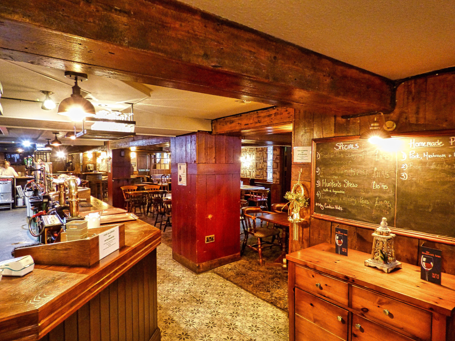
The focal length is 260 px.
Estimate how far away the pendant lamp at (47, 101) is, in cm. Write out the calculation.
Edges: (47, 90), (47, 110)
True size ≈ 15.7 cm
Size in the image = 110 - 90 = 20 px
Depth = focal length * true size / size in the image = 260 * 15.7 / 20 = 204.1 cm
